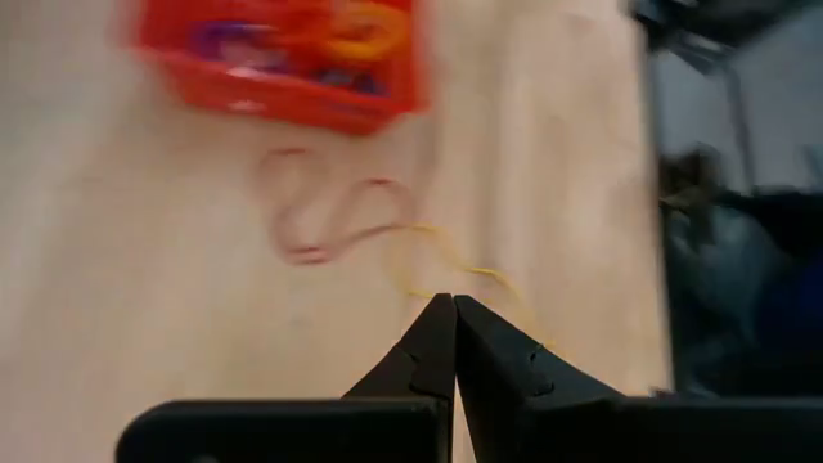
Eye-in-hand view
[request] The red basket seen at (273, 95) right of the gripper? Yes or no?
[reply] no
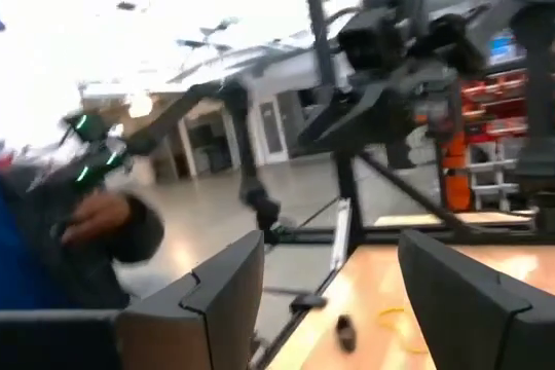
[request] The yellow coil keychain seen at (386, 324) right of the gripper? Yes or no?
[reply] yes
